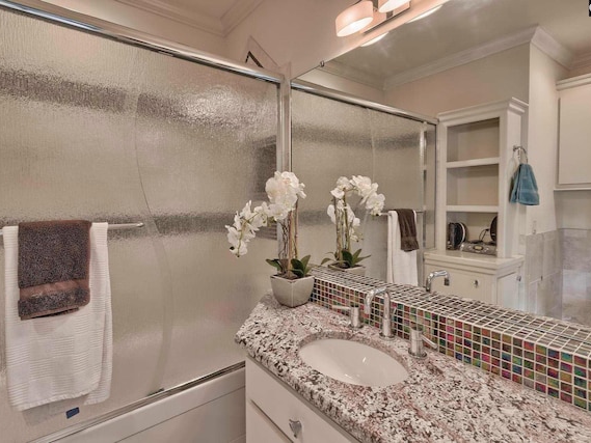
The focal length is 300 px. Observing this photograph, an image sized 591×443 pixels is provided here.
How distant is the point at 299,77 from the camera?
152 centimetres

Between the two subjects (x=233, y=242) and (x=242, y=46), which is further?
(x=242, y=46)

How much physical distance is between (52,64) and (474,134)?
139 cm

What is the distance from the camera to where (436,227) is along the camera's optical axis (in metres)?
1.01

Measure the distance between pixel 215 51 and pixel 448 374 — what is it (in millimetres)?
2280

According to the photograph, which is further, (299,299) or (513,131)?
(299,299)

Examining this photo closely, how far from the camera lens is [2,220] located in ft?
3.11

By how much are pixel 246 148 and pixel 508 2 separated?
1058mm

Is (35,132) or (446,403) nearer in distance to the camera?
(446,403)

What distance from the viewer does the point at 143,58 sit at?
46.1 inches

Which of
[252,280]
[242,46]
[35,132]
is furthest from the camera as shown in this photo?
[242,46]

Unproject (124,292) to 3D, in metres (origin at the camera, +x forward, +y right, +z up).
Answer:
(1.16, -0.67, -0.28)

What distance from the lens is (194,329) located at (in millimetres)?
1325

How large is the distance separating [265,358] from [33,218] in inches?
35.6

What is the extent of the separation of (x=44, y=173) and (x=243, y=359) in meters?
1.14

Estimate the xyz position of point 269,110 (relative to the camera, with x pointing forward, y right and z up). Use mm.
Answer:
(1543, -135, 571)

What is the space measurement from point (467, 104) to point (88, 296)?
53.3 inches

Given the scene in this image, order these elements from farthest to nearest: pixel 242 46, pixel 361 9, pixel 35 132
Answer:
pixel 242 46
pixel 361 9
pixel 35 132

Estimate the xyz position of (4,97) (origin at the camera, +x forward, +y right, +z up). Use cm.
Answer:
(94, -93, 40)

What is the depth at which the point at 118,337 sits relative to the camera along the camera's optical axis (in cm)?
116

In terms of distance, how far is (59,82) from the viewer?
3.36ft

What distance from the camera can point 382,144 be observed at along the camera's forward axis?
1250mm

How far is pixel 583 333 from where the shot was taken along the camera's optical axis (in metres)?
0.73
